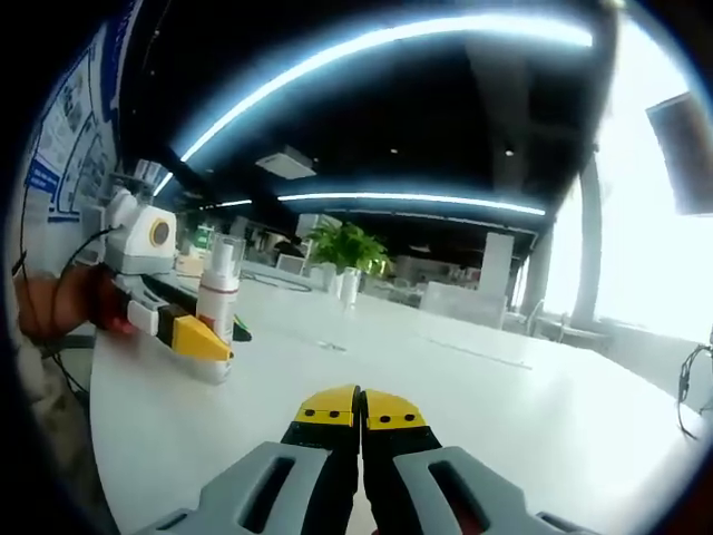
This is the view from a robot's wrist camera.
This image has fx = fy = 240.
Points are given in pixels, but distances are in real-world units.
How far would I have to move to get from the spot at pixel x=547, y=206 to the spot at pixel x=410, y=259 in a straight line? Approx. 3.09 meters.
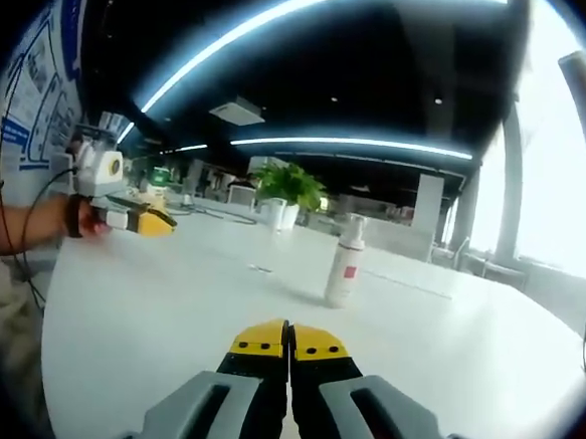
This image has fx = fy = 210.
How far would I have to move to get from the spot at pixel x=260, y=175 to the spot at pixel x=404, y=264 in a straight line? Approx. 0.74 meters.
